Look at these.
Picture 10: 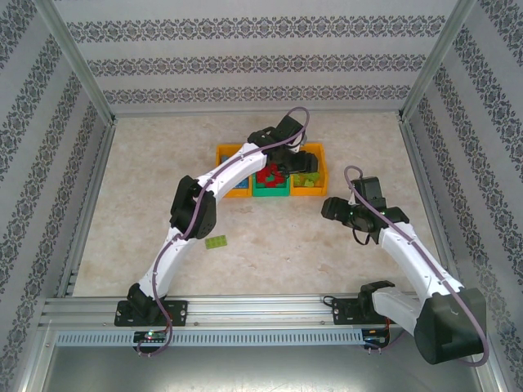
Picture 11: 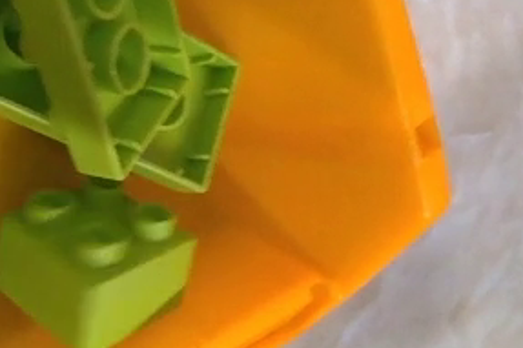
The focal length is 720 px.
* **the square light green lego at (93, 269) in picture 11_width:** 4 centimeters.
